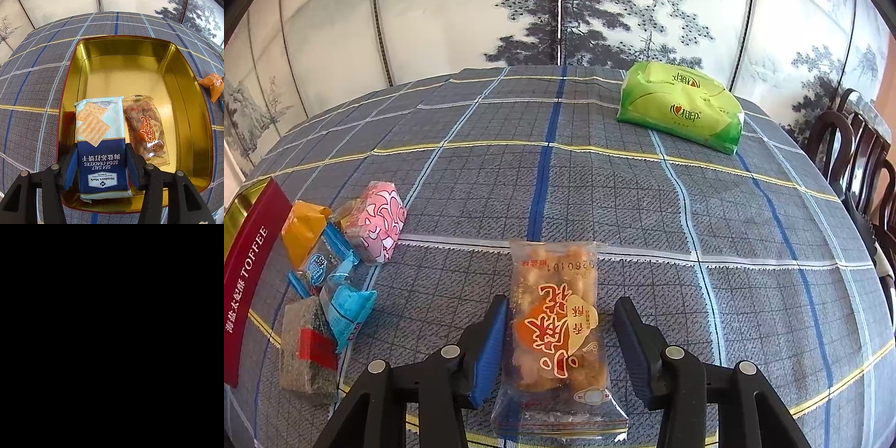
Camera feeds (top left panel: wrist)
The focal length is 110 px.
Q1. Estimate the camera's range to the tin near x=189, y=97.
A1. 5.5 inches

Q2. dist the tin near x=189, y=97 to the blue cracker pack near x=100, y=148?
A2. 6.0 inches

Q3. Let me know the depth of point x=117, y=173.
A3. 3.8 inches

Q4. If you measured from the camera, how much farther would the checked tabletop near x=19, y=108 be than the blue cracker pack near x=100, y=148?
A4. 2.3 inches

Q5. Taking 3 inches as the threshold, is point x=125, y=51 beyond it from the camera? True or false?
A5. True

